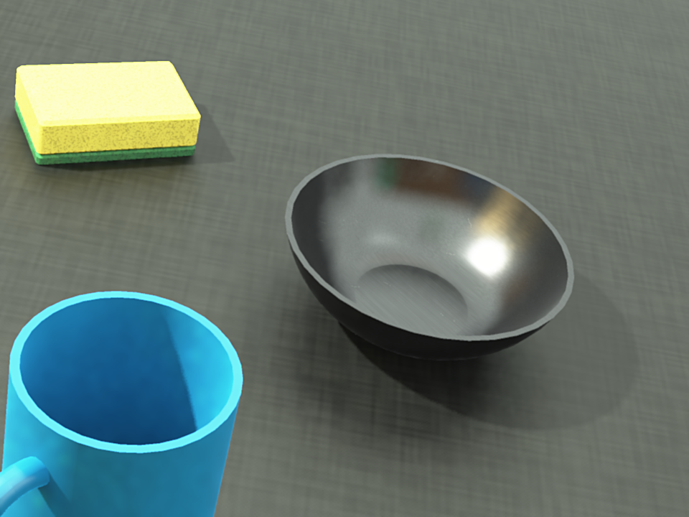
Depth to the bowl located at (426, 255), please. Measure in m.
around 0.702 m
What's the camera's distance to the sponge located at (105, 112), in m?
around 0.705 m
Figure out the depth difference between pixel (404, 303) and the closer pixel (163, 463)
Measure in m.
around 0.253 m
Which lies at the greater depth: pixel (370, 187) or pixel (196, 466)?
pixel (370, 187)
